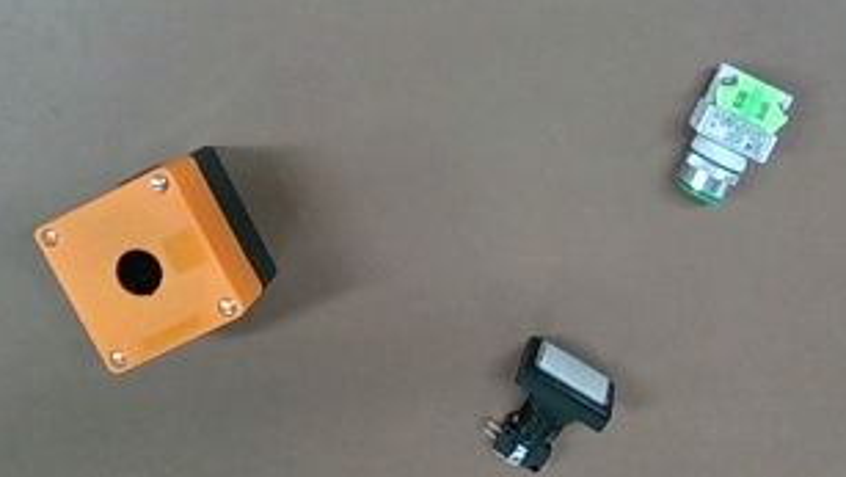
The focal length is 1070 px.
**How broad is the orange box near (161, 260)?**
8.8 centimetres

